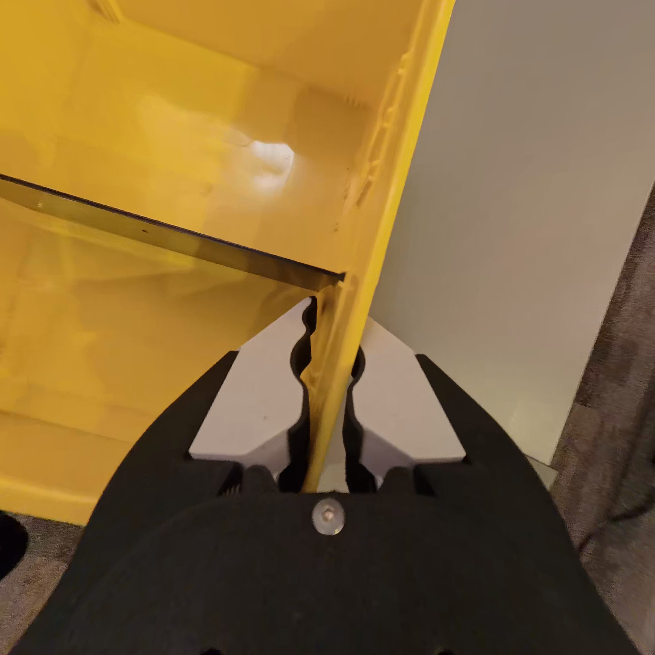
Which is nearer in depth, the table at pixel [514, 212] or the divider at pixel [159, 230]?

the divider

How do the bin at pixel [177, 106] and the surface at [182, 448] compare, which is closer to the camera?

the surface at [182, 448]

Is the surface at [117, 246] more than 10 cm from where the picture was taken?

yes

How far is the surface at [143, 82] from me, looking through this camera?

17.4 cm

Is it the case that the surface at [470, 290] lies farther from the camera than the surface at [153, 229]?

yes

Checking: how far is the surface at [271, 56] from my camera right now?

17.1 cm

